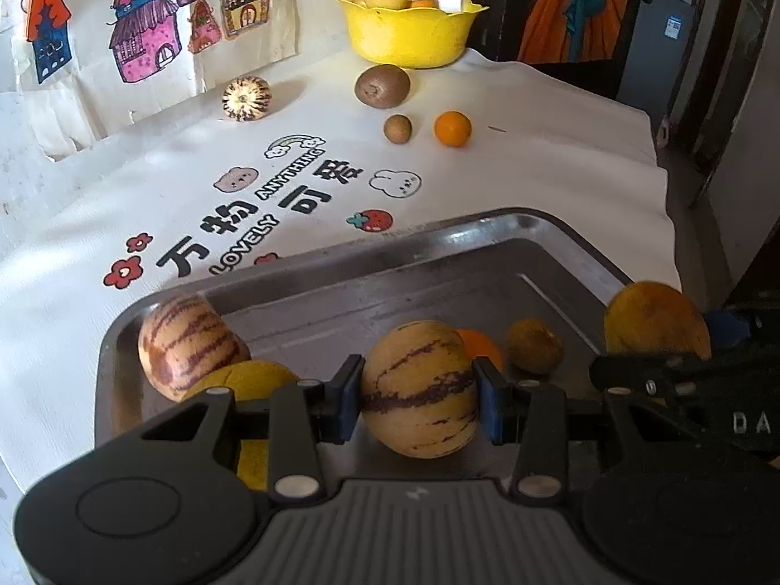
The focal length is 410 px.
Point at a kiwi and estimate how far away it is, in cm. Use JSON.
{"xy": [384, 84], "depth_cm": 40.3}
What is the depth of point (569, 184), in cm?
35.1
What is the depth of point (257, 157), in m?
0.343
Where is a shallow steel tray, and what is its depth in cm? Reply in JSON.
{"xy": [487, 270], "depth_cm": 26.1}
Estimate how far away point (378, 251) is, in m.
0.251
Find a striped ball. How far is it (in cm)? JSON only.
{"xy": [186, 341], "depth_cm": 14.5}
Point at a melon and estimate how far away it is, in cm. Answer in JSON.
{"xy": [418, 386], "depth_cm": 12.1}
